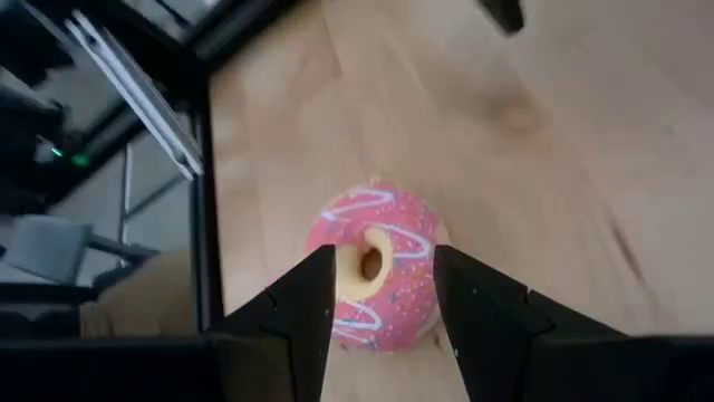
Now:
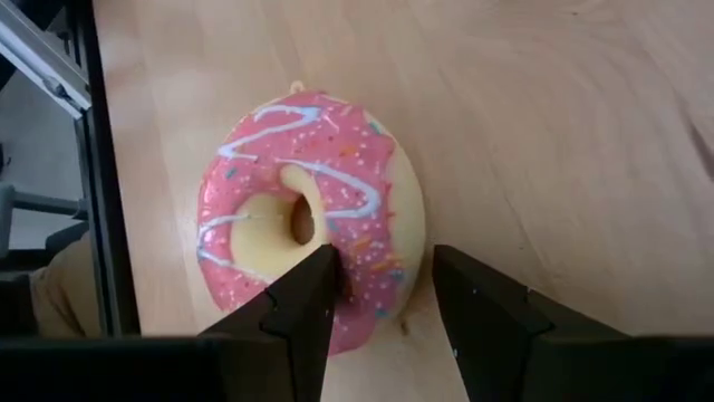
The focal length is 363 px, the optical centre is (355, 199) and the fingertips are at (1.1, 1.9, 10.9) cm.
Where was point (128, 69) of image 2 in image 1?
[233, 147]
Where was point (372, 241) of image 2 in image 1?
[425, 273]
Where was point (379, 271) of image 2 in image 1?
[427, 294]
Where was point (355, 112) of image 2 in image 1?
[416, 197]
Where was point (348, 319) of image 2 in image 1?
[401, 328]
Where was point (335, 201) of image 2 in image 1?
[402, 248]
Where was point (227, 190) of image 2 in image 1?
[326, 240]
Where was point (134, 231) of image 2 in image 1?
[230, 267]
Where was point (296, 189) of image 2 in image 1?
[372, 242]
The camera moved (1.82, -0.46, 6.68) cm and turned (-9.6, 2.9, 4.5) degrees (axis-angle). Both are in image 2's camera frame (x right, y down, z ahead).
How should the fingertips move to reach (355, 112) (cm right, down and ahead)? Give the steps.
In image 1: (416, 197)
Lens distortion: small
Corrected for the turn = (416, 197) rotated by (9.6, -2.9, -4.5) degrees = (395, 132)
Parallax in x = 395 - 355 = 40 px
Pixels from centre = 395 - 355 = 40 px
Depth = (focal length * move right - pixels from centre * move ahead) / parallax = (363 * 1.82 - 40 * 6.68) / 40 = (660.66 - 267.2) / 40 = 393.46 / 40 = 9.8 cm
Right of the camera = (x - centre x) * depth / focal length = (355 - 355) * 9.8 / 363 = 0.0 cm
Down from the camera = (y - centre y) * depth / focal length = (112 - 199) * 9.8 / 363 = -2.3 cm
Offset = (right, down, depth) - fingertips = (0.0, -2.3, 9.8) - (1.1, 1.9, 10.9) = (-1.1, -4.2, -1.1) cm
Is that point where the fingertips would close? no
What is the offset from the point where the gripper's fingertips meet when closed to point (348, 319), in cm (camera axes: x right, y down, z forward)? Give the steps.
In image 1: (401, 328)
Lens distortion: small
Corrected for the turn = (401, 328) rotated by (9.6, -2.9, -4.5) degrees = (388, 259)
Parallax in y = 259 - 319 = -60 px
Pixels from centre = 259 - 199 = 60 px
Depth = (focal length * move down - pixels from centre * move ahead) / parallax = (363 * (-0.46) - 60 * 6.68) / (-60) = (-166.98 - 400.8) / (-60) = -567.78 / (-60) = 9.5 cm
Right of the camera = (x - centre x) * depth / focal length = (348 - 355) * 9.5 / 363 = -0.2 cm
Down from the camera = (y - centre y) * depth / focal length = (319 - 199) * 9.5 / 363 = 3.1 cm
Offset = (right, down, depth) - fingertips = (-0.2, 3.1, 9.5) - (1.1, 1.9, 10.9) = (-1.3, 1.2, -1.4) cm
Is that point where the fingertips would close? yes
